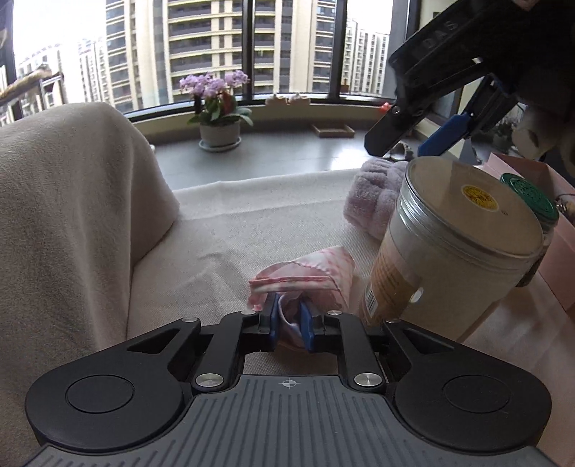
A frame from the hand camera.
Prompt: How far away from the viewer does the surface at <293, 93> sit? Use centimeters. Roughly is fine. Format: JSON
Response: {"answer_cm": 182}

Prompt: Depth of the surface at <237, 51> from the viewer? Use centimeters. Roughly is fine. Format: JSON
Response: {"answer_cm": 153}

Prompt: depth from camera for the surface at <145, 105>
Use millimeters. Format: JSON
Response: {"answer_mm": 1585}

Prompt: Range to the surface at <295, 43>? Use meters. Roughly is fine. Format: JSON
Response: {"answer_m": 1.58}

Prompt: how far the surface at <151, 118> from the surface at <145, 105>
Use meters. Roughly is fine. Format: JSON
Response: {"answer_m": 0.13}

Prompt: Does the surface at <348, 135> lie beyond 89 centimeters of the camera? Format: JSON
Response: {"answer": true}

